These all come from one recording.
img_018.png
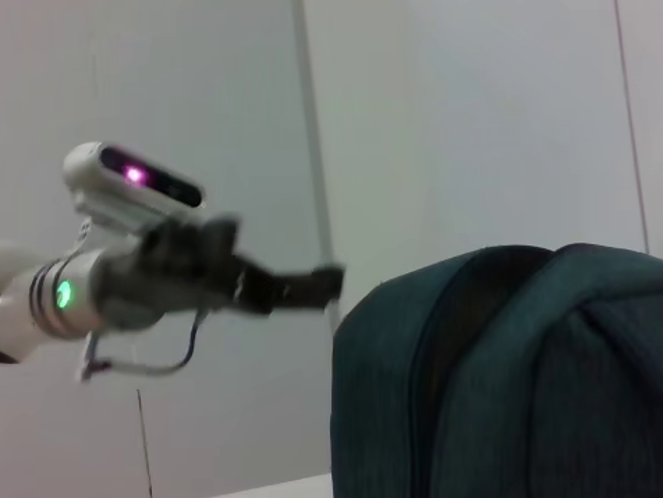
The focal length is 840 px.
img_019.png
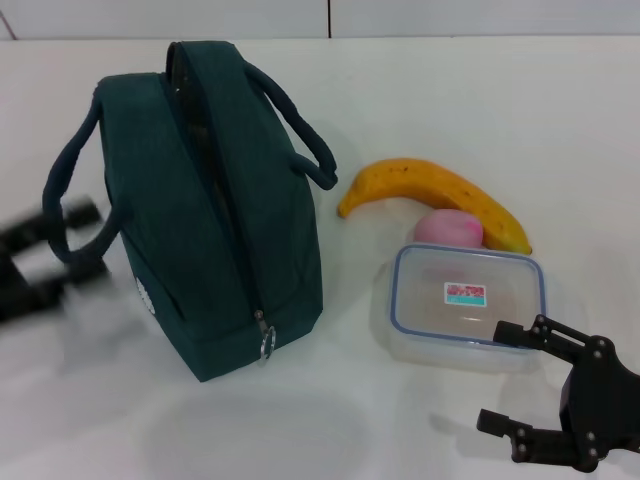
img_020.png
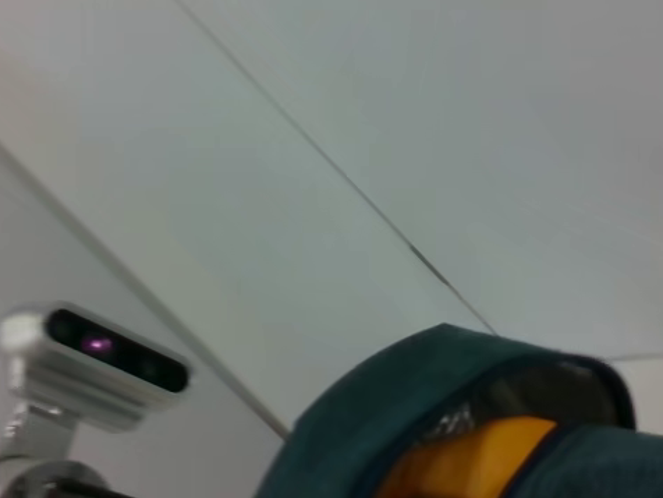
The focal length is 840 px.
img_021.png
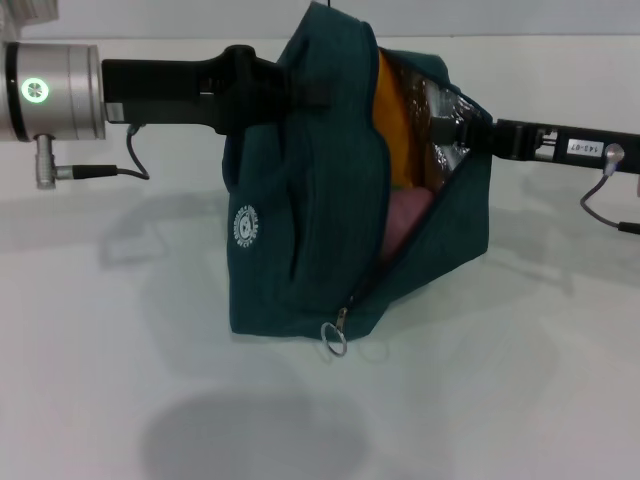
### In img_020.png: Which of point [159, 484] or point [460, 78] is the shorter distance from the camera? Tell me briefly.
Point [460, 78] is closest.

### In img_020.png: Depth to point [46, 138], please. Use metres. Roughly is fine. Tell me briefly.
Looks like 1.0 m.

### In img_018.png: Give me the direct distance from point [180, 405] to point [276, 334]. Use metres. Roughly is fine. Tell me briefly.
Around 0.2 m.

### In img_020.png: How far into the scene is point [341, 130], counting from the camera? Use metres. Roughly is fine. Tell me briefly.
0.6 m from the camera.

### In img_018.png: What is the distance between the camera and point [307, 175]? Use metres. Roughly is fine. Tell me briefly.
The depth is 1.4 m.

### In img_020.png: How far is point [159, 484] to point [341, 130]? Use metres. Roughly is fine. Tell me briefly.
0.8 m or so.

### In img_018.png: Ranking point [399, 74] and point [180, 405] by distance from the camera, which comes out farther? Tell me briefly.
Looks like point [180, 405].

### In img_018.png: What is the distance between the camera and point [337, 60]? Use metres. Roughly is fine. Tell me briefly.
Somewhere near 1.3 m.

